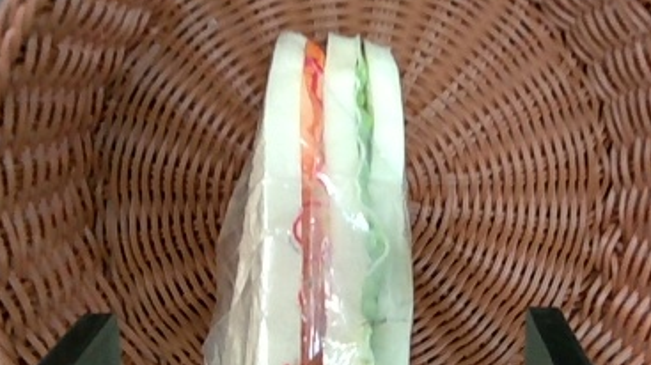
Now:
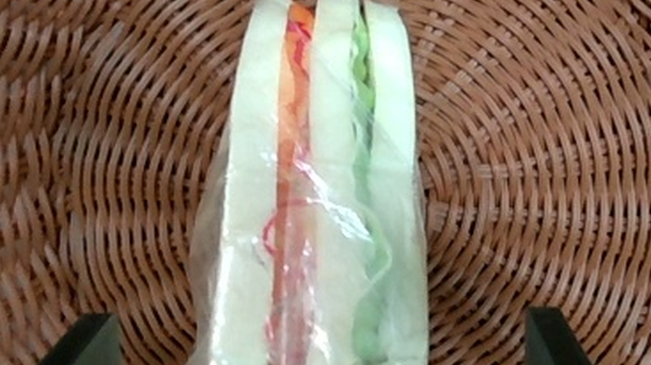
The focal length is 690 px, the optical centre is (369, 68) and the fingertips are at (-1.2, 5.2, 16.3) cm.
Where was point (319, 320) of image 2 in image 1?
[336, 291]
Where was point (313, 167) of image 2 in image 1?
[328, 177]
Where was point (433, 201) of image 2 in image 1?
[409, 200]
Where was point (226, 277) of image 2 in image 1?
[268, 258]
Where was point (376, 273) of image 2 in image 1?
[378, 258]
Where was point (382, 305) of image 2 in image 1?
[381, 281]
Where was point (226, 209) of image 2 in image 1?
[265, 208]
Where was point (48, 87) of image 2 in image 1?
[94, 96]
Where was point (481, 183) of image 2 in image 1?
[448, 188]
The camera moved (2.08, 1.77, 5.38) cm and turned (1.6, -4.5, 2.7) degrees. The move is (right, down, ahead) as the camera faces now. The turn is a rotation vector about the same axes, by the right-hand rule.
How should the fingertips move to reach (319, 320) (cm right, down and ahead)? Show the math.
Match in image 1: (336, 291)
Lens distortion: small
With the camera's turn undone = (336, 291) rotated by (-1.6, 4.5, -2.7) degrees = (401, 313)
Shift in x = 401 - 319 = 82 px
Pixels from centre = 401 - 369 = 32 px
Depth = (focal length * move right - pixels from centre * move ahead) / shift = (690 * 2.08 - 32 * 5.38) / 82 = (1435.2 - 172.16) / 82 = 1263.04 / 82 = 15.4 cm
Right of the camera = (x - centre x) * depth / focal length = (319 - 369) * 15.4 / 690 = -1.1 cm
Down from the camera = (y - centre y) * depth / focal length = (320 - 68) * 15.4 / 690 = 5.6 cm
From the fingertips = (right, down, depth) - fingertips = (-1.1, 5.6, 15.4) - (-1.2, 5.2, 16.3) = (0.1, 0.4, -0.9) cm
Would the fingertips close on that exact spot? yes
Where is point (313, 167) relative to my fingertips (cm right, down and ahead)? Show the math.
Match in image 1: (328, 177)
Lens distortion: small
With the camera's turn undone = (328, 177) rotated by (-1.6, 4.5, -2.7) degrees = (388, 197)
Shift in x = 388 - 313 = 75 px
Pixels from centre = 388 - 369 = 19 px
Depth = (focal length * move right - pixels from centre * move ahead) / shift = (690 * 2.08 - 19 * 5.38) / 75 = (1435.2 - 102.22) / 75 = 1332.98 / 75 = 17.8 cm
Right of the camera = (x - centre x) * depth / focal length = (313 - 369) * 17.8 / 690 = -1.4 cm
Down from the camera = (y - centre y) * depth / focal length = (167 - 68) * 17.8 / 690 = 2.6 cm
From the fingertips = (right, down, depth) - fingertips = (-1.4, 2.6, 17.8) - (-1.2, 5.2, 16.3) = (-0.2, -2.6, 1.5) cm
Would the fingertips close on that exact spot? no
